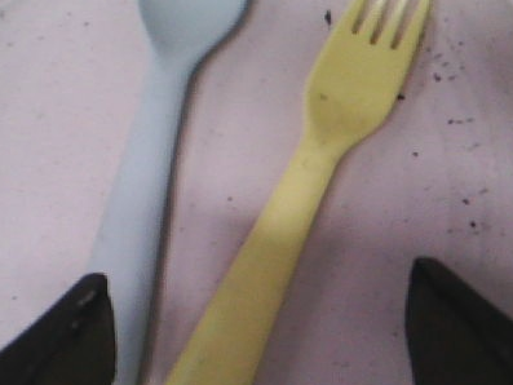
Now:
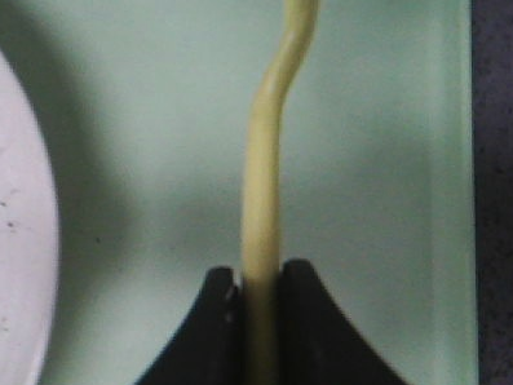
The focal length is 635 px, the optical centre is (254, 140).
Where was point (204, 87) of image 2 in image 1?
out of view
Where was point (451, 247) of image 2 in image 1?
out of view
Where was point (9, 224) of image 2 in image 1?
[472, 223]
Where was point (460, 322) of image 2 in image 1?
out of view
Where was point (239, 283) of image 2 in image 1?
on the gripper
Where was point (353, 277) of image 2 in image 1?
out of view
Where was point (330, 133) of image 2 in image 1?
out of view
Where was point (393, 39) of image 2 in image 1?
out of view
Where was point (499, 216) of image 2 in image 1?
out of view
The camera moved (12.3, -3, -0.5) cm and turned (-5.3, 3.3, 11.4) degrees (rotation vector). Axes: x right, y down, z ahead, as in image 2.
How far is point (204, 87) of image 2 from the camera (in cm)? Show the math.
In image 1: out of view, so can't triangulate
Depth by eye ≈ 19.2 cm
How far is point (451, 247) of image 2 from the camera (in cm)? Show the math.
In image 1: out of view, so can't triangulate
Depth by eye ≈ 18.4 cm
